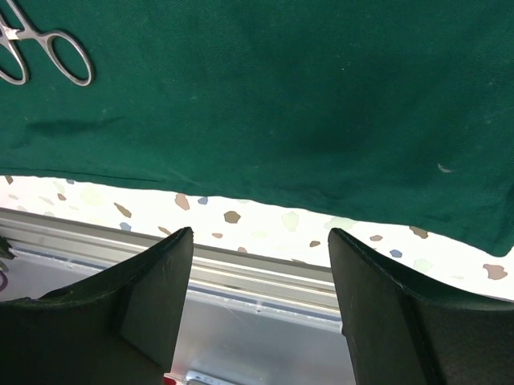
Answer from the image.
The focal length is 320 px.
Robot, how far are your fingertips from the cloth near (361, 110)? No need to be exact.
7 centimeters
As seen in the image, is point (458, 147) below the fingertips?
no
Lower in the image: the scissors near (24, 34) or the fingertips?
the fingertips
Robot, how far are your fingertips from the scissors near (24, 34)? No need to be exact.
16 centimeters
